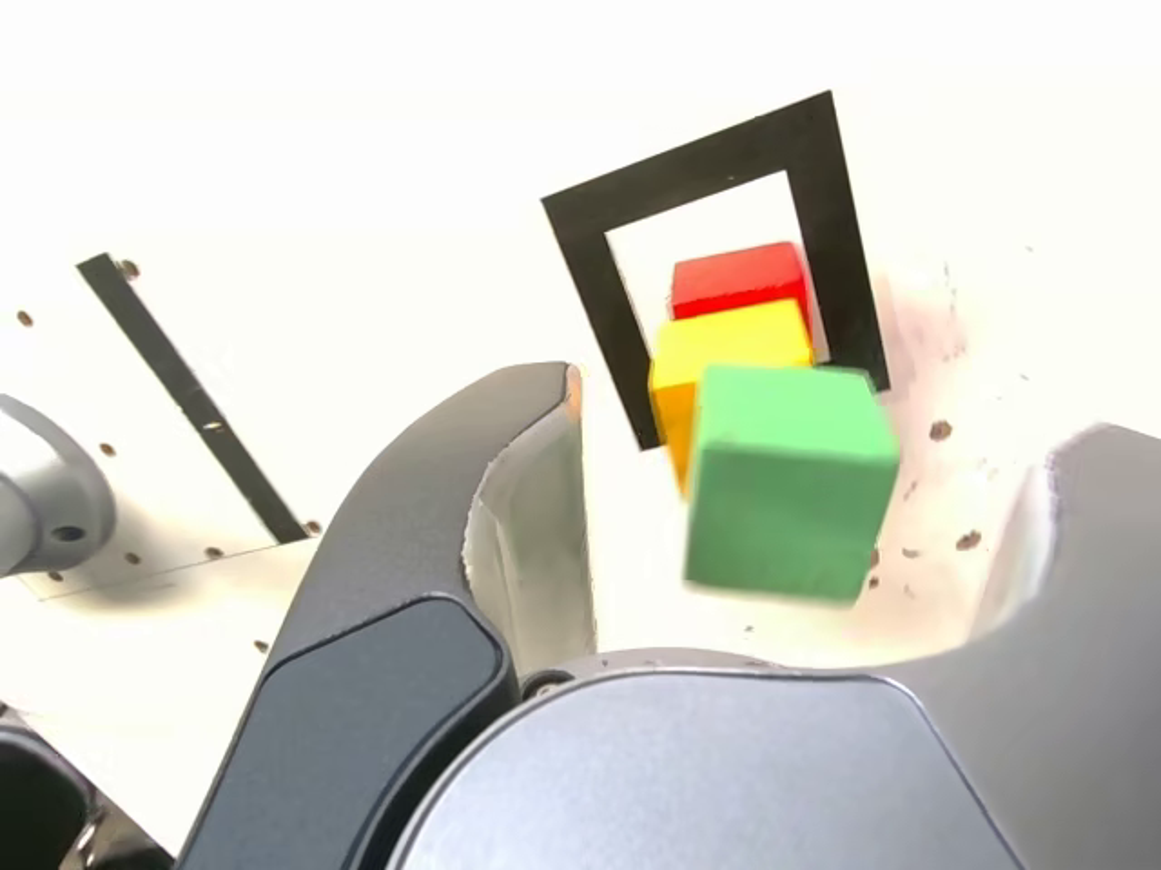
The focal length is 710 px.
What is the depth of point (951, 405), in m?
0.258
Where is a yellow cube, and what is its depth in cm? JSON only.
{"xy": [768, 336], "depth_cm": 19.2}
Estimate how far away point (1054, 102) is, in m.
0.205
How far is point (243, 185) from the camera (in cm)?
25.6
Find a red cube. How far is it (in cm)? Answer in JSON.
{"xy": [768, 272], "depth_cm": 21.7}
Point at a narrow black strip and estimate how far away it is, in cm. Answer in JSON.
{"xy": [102, 276], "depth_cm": 28.5}
